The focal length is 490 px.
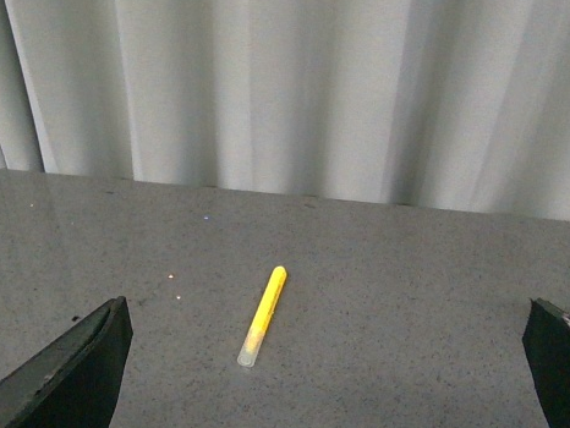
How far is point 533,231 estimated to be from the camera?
650mm

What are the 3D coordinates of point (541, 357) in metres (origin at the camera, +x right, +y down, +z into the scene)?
(0.050, 0.028, 0.095)

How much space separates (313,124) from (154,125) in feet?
0.708

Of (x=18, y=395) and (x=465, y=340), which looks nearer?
(x=18, y=395)

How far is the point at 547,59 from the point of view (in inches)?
23.05

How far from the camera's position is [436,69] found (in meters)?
0.615

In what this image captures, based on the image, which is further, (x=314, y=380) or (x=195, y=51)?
(x=195, y=51)

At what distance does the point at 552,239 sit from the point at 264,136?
1.308ft

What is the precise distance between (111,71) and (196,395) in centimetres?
44.8

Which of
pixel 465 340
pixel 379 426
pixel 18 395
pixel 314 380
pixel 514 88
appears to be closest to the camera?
pixel 18 395

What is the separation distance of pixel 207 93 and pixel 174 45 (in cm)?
7.4

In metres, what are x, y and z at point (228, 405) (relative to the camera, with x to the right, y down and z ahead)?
(-0.046, 0.155, 0.394)

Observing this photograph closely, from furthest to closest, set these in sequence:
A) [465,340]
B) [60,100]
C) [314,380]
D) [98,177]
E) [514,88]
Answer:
[98,177]
[60,100]
[514,88]
[465,340]
[314,380]

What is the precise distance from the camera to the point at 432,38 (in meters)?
0.592

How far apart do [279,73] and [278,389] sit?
378mm

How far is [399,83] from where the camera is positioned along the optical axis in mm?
593

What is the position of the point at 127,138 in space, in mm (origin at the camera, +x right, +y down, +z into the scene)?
(-225, -107, 694)

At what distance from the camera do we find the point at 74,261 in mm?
547

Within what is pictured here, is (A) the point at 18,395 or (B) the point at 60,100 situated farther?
(B) the point at 60,100

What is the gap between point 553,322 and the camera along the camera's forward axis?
0.301 feet

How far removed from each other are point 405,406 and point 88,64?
567 mm

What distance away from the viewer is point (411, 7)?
0.546 meters

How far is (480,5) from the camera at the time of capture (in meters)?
0.556
